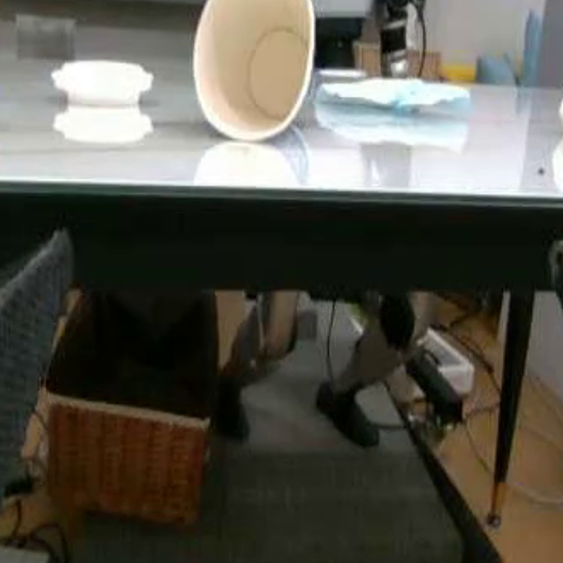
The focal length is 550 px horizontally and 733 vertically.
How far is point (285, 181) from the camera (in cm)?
28.7
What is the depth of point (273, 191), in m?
0.279
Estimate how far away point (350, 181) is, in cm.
29.4
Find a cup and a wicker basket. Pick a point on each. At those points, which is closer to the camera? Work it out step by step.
Cup: pixel (258, 26), depth ≈ 38.9 cm
Wicker basket: pixel (125, 461), depth ≈ 103.8 cm
Comparison: 38.9 < 103.8
Closer: cup
